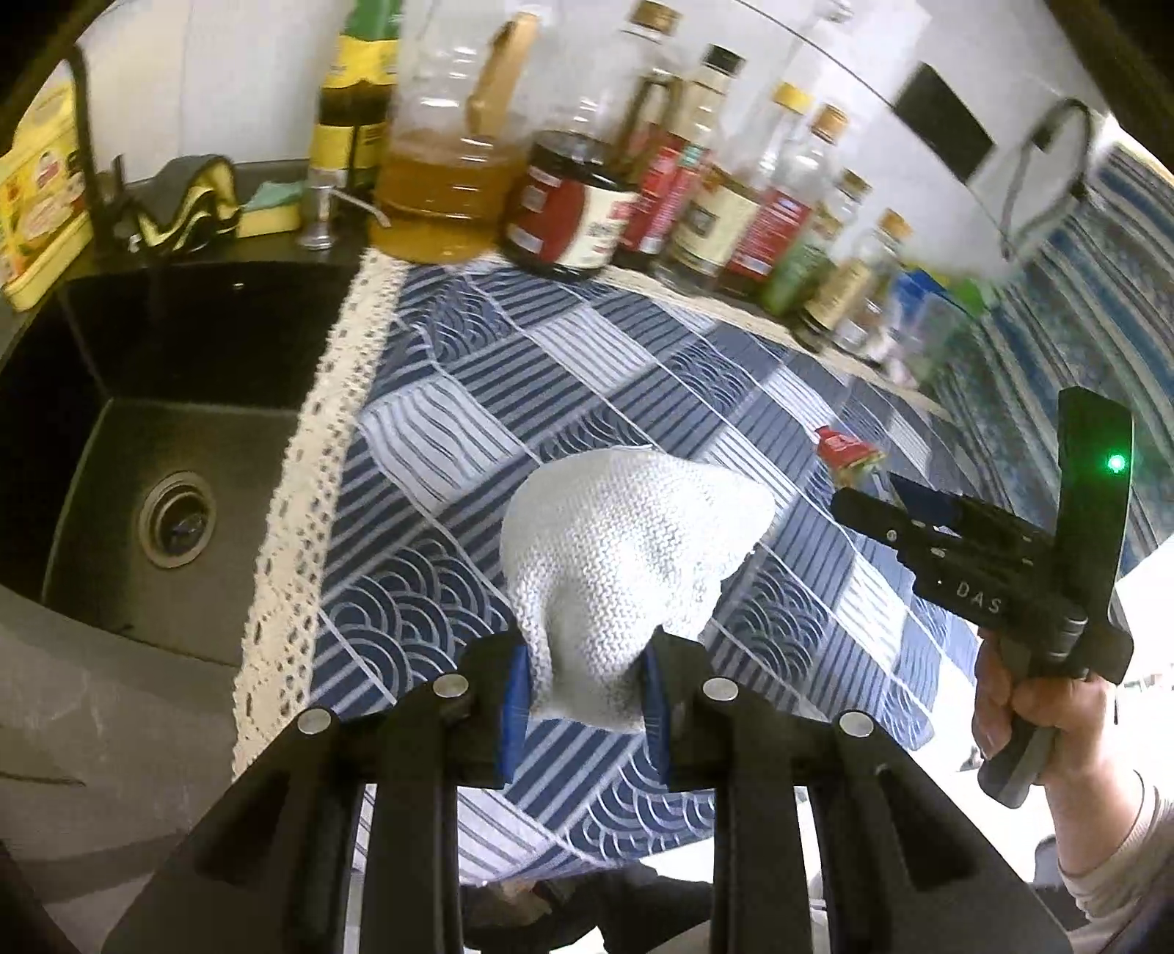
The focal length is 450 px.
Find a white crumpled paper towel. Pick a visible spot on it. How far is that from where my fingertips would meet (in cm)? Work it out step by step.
Where the fingertips would meet: pixel (588, 608), depth ≈ 13.1 cm
White crumpled paper towel: pixel (631, 565), depth ≈ 9.6 cm
Forward = object depth - fingertip depth = 9.6 - 13.1 = -3.5 cm
Right of the fingertips ≈ 0.9 cm
Down from the fingertips ≈ -1.9 cm
Total distance = √(forward² + right² + down²) = √((-3.5)² + 0.9² + (-1.9)²) = 4.1 cm
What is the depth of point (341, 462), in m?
0.210
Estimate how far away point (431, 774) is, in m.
0.056
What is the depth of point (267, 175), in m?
0.279
